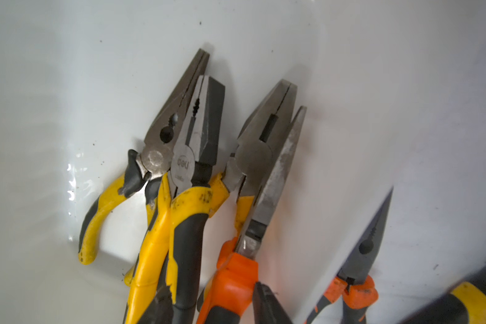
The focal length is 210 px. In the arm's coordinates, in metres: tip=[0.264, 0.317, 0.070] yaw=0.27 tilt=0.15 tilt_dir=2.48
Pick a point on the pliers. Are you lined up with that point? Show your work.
Pliers: pixel (352, 285)
Where the gripper would land: (214, 297)
Offset right in the picture ≈ 0.090 m
Offset up in the picture ≈ -0.030 m (as if seen from straight overhead; perspective puts the point's pixel above the landing spot)
Picture right, in the arm's axes = (cos(yaw), sin(yaw)) = (cos(0.27), sin(0.27)) = (0.964, 0.267)
Picture up, in the arm's axes = (-sin(yaw), cos(yaw)) = (-0.267, 0.964)
Move = offset right * picture right + offset up * picture up = 0.090 * (0.964, 0.267) + (-0.030) * (-0.267, 0.964) = (0.095, -0.005) m
Goal = tip + move = (0.264, 0.317) + (0.095, -0.005) = (0.359, 0.312) m
Length of the move = sqrt(0.095^2 + (-0.005)^2) = 0.095 m
Lined up (within 0.02 m)? 0.095 >= 0.02, so no
